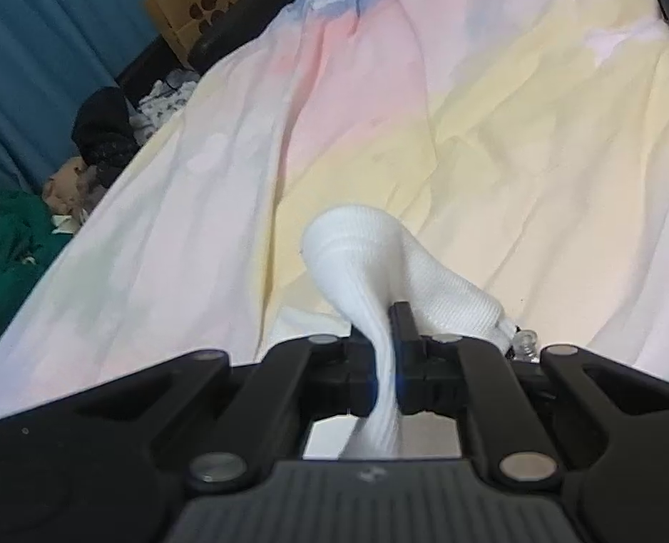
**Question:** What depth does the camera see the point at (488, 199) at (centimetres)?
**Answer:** 28.2 centimeters.

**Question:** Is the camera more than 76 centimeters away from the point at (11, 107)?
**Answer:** Yes.

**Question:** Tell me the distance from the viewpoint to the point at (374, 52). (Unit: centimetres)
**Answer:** 47.4 centimeters.

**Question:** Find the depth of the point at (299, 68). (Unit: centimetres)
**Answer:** 53.2 centimeters.

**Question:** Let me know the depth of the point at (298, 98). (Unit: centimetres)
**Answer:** 49.5 centimeters.

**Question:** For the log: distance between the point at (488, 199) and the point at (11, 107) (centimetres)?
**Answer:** 170.8 centimeters.

